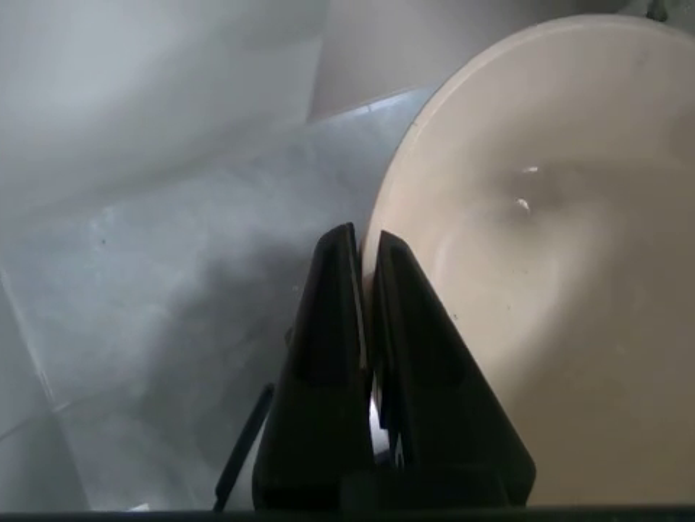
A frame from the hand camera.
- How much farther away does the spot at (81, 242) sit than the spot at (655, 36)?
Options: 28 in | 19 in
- 19 in
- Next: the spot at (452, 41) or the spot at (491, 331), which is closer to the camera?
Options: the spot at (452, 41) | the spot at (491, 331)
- the spot at (491, 331)
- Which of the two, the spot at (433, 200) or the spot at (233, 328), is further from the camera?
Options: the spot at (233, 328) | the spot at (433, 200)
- the spot at (233, 328)
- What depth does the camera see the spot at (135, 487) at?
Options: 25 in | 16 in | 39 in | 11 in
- 25 in
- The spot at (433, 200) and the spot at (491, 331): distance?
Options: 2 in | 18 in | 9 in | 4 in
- 2 in
